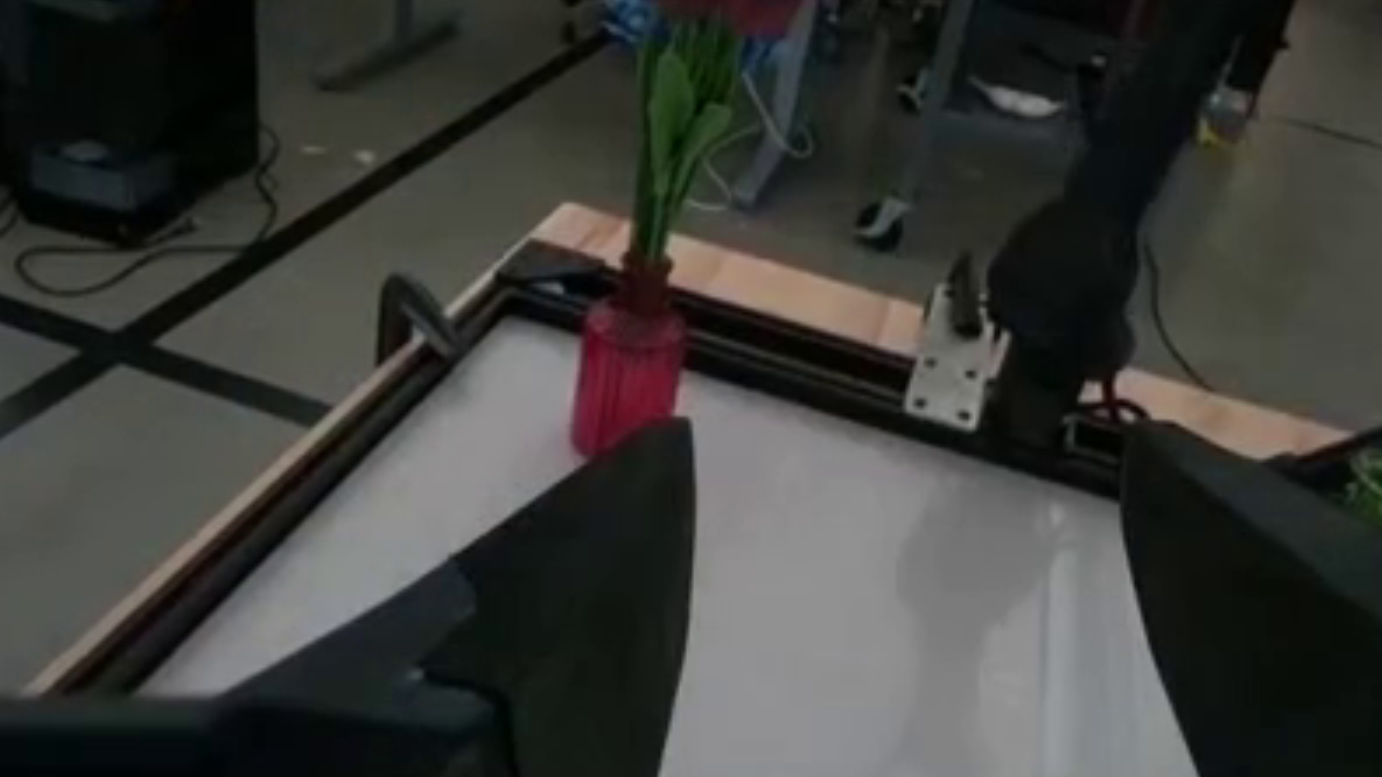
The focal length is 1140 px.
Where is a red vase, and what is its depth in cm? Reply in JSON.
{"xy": [638, 330], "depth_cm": 61.3}
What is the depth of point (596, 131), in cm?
324.7
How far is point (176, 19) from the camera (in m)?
2.229
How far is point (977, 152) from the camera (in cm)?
368.7
